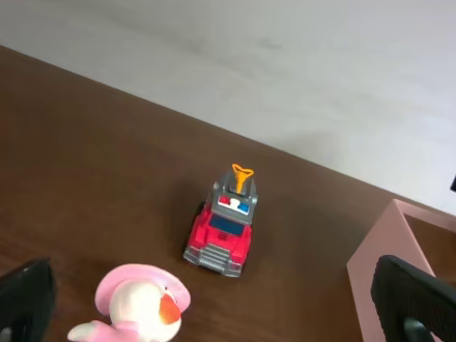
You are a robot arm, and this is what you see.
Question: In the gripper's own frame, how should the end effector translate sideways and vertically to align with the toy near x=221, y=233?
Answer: Right by 0.2 in; down by 5.1 in

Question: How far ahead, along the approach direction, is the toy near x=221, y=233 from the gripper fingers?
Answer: Approximately 7.0 in

